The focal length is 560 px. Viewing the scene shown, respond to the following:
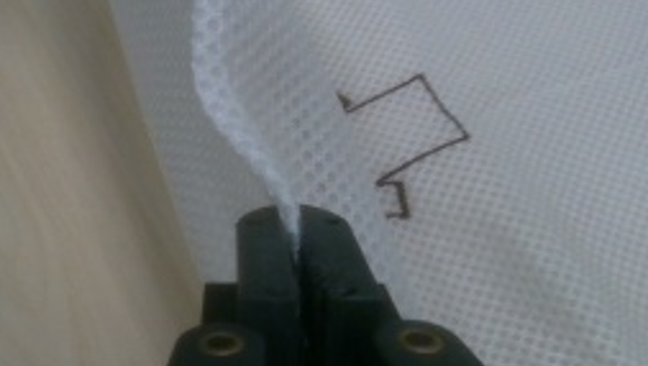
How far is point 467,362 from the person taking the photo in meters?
0.068

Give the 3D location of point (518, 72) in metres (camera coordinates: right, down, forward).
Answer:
(0.078, -0.044, 0.244)

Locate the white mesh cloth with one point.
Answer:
[592, 101]

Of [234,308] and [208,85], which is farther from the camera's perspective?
[208,85]

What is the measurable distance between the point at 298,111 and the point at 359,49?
4.48 inches

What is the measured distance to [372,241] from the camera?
5.32 inches

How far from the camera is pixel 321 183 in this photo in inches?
5.00

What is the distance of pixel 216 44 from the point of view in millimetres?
121

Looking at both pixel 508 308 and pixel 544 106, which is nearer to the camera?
pixel 508 308

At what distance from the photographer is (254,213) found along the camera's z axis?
4.28 inches

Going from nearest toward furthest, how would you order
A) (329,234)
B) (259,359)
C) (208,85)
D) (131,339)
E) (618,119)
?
(259,359)
(329,234)
(208,85)
(131,339)
(618,119)

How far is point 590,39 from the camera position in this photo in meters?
0.259

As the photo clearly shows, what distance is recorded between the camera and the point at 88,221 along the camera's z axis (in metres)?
0.187

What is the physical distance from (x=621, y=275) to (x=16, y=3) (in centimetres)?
25.5

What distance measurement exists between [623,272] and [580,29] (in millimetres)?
110

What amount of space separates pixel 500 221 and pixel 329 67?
88 millimetres

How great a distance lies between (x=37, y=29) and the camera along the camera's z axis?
21.8 cm

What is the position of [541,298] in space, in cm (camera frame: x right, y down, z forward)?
(7.2, 3.9, 19.8)
